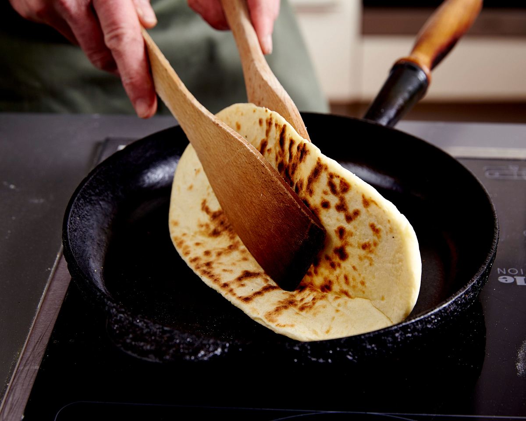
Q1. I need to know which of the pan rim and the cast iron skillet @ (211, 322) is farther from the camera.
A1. The cast iron skillet

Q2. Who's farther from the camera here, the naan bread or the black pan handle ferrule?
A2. The black pan handle ferrule

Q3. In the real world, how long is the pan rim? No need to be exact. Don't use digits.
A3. Twenty-five centimetres

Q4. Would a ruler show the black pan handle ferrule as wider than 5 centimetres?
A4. No

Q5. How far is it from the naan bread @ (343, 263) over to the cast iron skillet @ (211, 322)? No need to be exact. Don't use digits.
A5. Nine centimetres

